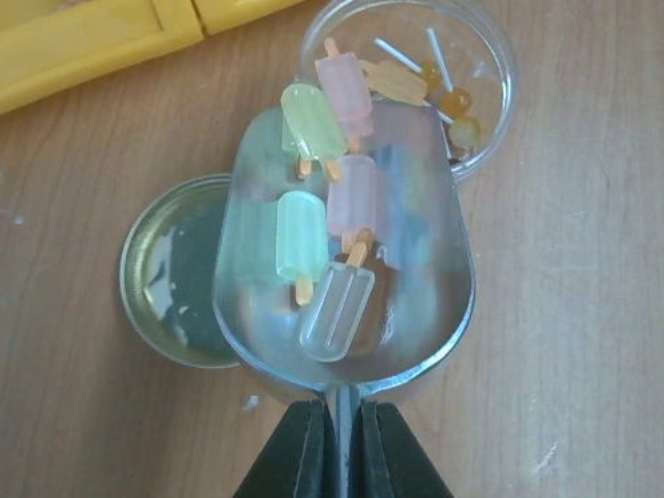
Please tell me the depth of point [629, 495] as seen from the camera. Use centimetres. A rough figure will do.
21 centimetres
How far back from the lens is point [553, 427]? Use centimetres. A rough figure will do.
22 centimetres
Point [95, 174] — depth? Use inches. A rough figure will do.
10 inches
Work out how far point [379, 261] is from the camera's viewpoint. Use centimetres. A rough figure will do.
12 centimetres
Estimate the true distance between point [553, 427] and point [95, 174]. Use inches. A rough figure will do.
9 inches
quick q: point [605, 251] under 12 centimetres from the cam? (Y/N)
N
